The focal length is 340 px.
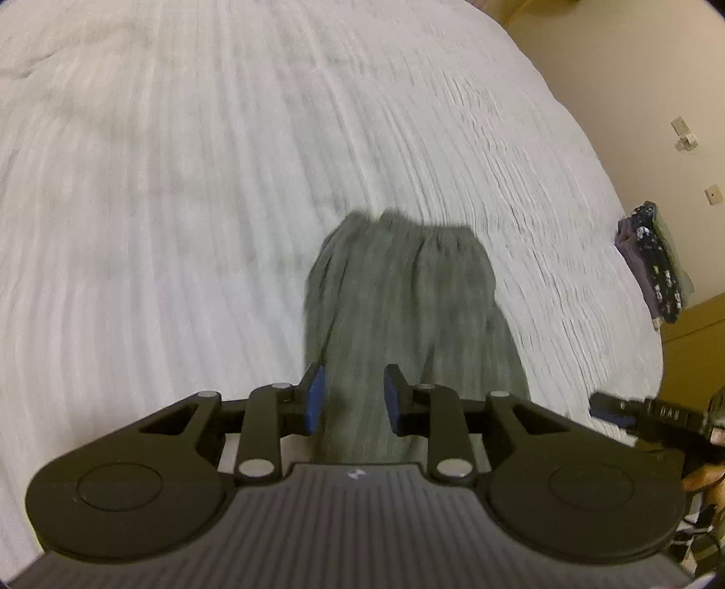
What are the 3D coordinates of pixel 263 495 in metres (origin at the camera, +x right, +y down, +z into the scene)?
(-0.019, 0.037, 0.053)

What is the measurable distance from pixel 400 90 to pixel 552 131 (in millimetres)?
557

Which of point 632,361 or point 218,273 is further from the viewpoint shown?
point 632,361

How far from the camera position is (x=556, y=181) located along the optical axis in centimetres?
57.6

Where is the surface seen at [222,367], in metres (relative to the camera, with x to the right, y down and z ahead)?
(-0.086, 0.043, 0.190)

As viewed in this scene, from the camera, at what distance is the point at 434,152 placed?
14.78 inches

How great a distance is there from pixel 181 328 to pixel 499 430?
0.18 metres

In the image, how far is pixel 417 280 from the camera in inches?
11.03

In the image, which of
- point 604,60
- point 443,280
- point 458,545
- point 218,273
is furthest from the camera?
point 604,60

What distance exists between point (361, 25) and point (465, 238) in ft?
1.38

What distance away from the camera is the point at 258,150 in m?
0.26

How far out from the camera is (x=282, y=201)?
0.825 ft

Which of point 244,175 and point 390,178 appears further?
point 390,178

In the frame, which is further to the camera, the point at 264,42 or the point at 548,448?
the point at 264,42

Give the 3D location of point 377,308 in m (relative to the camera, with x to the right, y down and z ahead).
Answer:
(0.011, 0.008, 0.253)

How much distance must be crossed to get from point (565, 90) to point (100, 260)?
167.6 cm

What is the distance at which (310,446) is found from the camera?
0.636 feet

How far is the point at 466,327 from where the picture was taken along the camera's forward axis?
0.931ft

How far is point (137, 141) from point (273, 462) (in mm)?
265

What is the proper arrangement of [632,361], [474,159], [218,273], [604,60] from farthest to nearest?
[604,60]
[632,361]
[474,159]
[218,273]

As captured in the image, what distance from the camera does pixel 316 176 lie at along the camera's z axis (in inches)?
10.84

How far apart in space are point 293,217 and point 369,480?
0.22m

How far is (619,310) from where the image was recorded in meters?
0.57
